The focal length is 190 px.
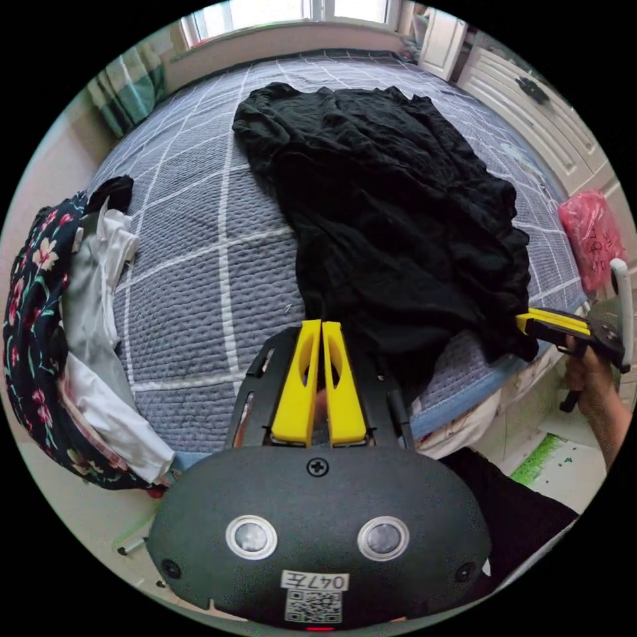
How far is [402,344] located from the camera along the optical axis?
0.165 metres

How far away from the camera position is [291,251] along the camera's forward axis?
0.199 meters

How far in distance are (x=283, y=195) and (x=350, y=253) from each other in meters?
0.112

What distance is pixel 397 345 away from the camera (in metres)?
0.166

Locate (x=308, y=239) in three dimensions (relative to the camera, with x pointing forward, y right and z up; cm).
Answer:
(18.5, -1.3, 8.8)

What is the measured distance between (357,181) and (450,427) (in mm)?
319

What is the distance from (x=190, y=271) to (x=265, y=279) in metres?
0.100

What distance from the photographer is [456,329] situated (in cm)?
17.1

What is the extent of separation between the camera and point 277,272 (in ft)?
0.642

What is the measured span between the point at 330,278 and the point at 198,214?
210mm

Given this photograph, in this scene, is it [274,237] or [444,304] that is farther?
[274,237]

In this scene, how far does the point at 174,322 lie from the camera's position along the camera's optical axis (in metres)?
0.179

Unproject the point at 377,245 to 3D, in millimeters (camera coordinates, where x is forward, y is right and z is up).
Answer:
(185, 61, 83)

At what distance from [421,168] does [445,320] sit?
0.736 feet

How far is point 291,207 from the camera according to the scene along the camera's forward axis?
0.194 m

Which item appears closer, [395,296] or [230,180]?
[395,296]

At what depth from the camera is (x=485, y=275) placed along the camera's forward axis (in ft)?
0.544

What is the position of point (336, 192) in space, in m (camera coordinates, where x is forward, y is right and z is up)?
(0.179, 0.018, 0.147)

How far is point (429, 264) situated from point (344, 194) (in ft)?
0.406

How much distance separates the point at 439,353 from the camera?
6.92 inches
